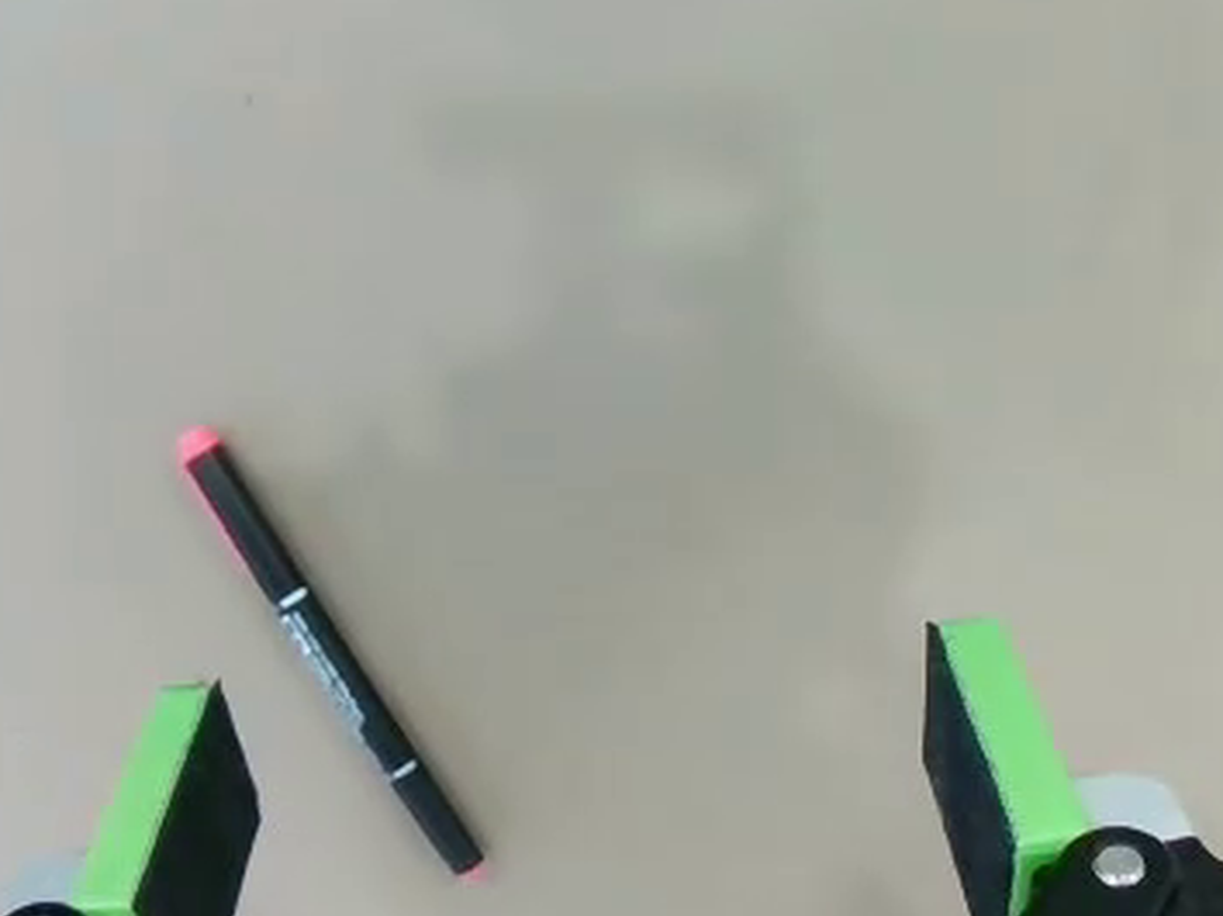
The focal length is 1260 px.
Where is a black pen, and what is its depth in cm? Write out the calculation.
Location: (333, 658)
Edges: (188, 432), (470, 871)
Span in pixels = √((470 − 188)² + (871 − 432)²) = 522 px
Real span ≈ 13.5 cm
Depth = focal length × real span ÷ span in pixels = 1260 × 13.5 ÷ 522 = 32.6 cm
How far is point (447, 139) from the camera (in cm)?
30.5
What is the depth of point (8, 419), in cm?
32.1
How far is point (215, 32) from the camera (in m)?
0.309
